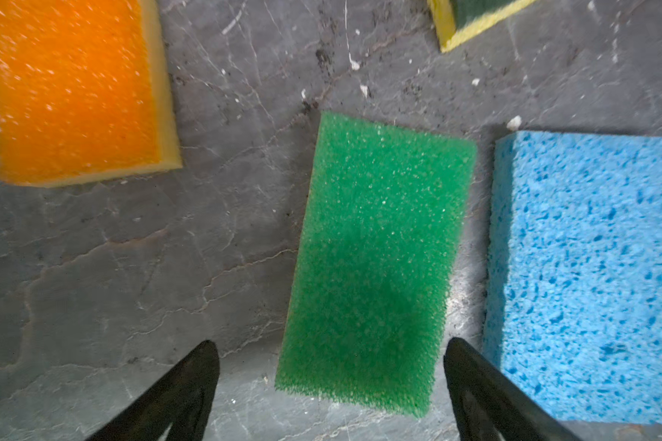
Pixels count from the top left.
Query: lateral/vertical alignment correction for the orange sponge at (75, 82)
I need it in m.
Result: That's 0.107 m to the left and 0.087 m up.
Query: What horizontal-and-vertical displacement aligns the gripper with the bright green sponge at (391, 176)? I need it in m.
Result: Adjust 0.025 m to the right and 0.054 m up.
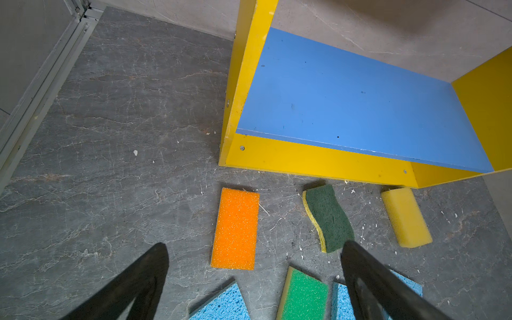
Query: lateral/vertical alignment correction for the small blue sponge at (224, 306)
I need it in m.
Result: That's 0.045 m to the left and 0.217 m down.
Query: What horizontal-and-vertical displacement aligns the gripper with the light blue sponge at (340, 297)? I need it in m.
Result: Adjust 0.144 m to the right and 0.254 m down.
